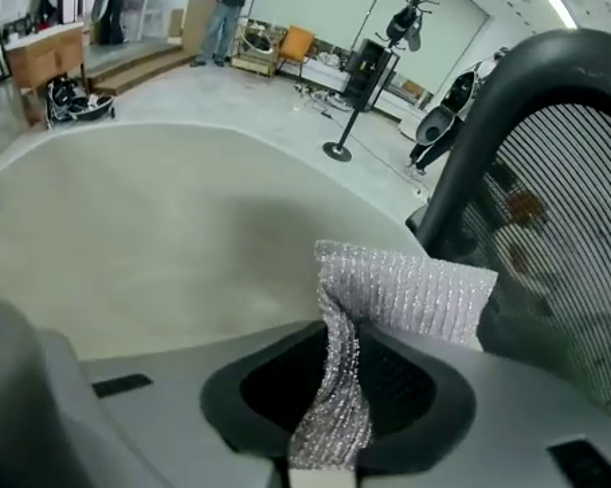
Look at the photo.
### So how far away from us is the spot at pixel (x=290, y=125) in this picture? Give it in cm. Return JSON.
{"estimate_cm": 187.1}

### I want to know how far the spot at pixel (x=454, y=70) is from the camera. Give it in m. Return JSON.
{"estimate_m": 2.071}

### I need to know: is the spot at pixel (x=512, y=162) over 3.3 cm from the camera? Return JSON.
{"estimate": true}

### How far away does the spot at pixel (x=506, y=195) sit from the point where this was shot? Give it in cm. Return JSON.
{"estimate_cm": 8.2}

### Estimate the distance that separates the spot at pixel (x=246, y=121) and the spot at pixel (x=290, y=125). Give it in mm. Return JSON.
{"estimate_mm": 441}

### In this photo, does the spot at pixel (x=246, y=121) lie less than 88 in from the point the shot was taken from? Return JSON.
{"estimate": true}

